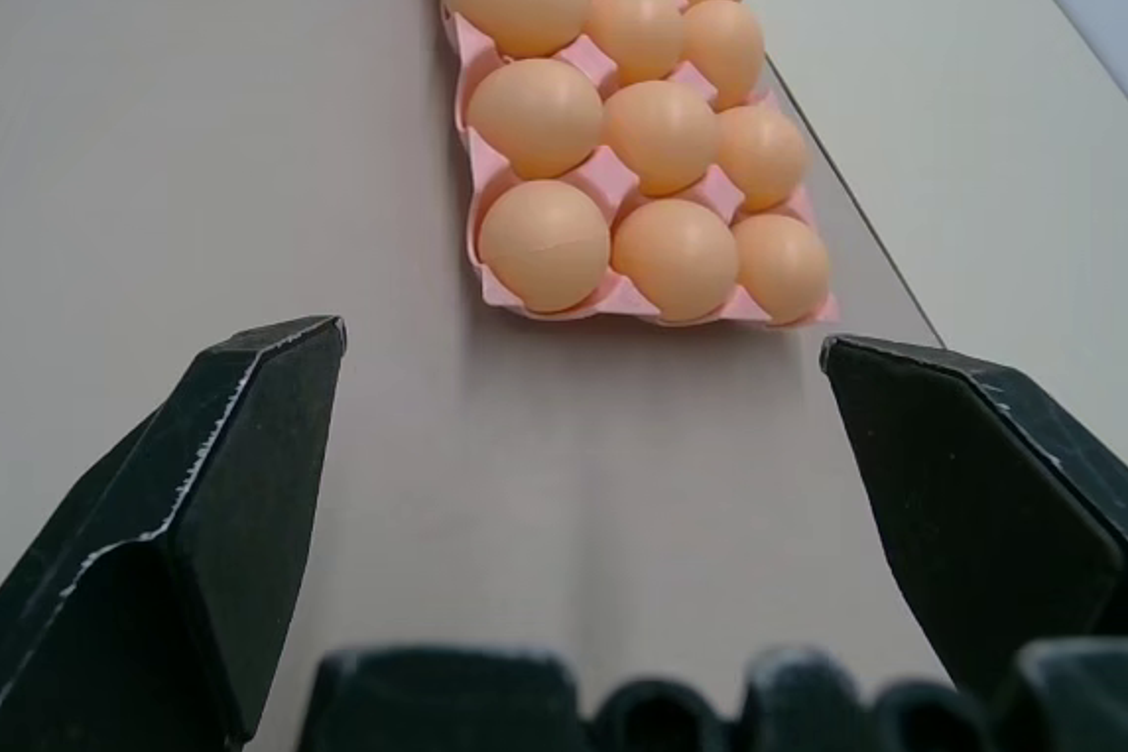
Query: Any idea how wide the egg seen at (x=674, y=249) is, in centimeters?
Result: 3.9 cm
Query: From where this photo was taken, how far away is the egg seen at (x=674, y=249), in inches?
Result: 9.2 in
